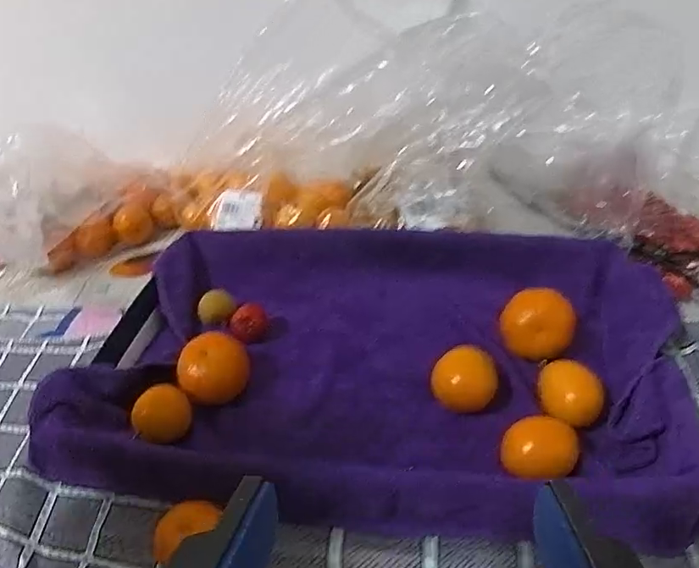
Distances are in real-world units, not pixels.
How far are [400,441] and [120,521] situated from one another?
0.151m

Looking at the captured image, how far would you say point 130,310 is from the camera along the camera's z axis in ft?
1.062

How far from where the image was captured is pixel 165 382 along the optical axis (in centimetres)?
29.8

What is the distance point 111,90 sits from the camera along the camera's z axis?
491mm

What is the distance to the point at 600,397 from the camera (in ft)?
0.767

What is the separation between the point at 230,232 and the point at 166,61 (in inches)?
8.83

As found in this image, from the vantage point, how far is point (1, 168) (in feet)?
1.125

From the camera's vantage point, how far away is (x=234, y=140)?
1.420 ft

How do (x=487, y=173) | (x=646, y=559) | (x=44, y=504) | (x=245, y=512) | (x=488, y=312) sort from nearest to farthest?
(x=245, y=512) → (x=646, y=559) → (x=44, y=504) → (x=488, y=312) → (x=487, y=173)

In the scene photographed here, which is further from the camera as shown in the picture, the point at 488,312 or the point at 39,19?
the point at 39,19

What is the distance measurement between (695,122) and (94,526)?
1.866 feet

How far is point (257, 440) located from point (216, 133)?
281 millimetres

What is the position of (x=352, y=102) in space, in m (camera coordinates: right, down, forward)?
(0.000, -0.151, 0.417)

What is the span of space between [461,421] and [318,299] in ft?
0.465

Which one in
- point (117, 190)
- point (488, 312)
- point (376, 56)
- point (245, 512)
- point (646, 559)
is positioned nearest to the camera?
point (245, 512)

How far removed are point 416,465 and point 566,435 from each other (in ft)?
0.241

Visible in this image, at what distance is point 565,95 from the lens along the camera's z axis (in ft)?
0.942

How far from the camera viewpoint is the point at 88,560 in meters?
0.208

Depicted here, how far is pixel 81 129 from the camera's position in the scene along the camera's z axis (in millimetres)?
518

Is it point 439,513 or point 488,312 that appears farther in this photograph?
point 488,312

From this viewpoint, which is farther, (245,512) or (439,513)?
(439,513)

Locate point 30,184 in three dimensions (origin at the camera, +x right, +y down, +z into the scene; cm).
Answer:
(-25.7, -8.7, 35.9)

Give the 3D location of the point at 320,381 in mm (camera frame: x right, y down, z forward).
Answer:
(-17, 55, 294)
